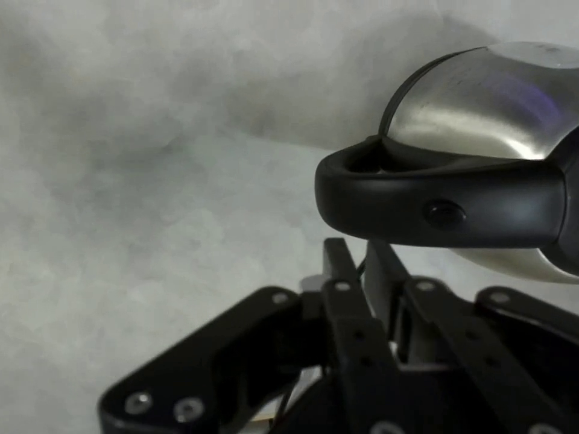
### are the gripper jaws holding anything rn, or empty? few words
Empty, not holding anything

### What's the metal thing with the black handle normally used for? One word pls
Boiling

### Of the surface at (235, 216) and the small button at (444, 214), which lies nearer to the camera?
The small button at (444, 214).

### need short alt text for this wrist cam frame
Gripper near a kettle handle

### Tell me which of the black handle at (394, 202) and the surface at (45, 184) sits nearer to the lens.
The black handle at (394, 202).

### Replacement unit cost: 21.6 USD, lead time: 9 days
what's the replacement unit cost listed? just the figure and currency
21.6 USD

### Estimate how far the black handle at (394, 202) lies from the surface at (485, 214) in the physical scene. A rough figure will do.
4 cm.

